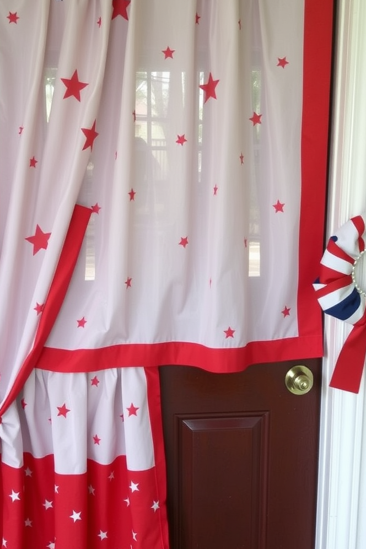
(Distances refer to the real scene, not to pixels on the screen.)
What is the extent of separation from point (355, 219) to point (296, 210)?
0.54 feet

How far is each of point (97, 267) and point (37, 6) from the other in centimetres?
61

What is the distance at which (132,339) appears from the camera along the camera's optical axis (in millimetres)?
1586

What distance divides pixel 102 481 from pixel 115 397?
23 cm

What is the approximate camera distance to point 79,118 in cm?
152

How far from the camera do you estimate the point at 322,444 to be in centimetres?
168

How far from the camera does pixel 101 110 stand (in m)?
1.55

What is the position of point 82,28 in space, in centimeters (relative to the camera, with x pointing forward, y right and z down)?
(151, -23, -57)

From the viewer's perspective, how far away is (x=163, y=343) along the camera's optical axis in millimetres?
1604

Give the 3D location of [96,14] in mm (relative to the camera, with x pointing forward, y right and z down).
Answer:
(1522, -200, -599)

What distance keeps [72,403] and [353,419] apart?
71 centimetres

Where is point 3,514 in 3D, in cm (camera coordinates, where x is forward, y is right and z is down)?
(158, -46, 61)

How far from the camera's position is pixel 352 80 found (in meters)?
1.53

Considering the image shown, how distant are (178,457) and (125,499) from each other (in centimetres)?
18

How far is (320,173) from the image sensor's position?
159 centimetres

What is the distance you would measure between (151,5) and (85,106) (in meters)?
0.28

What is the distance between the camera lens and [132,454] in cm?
159

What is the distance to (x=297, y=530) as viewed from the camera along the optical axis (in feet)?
5.71
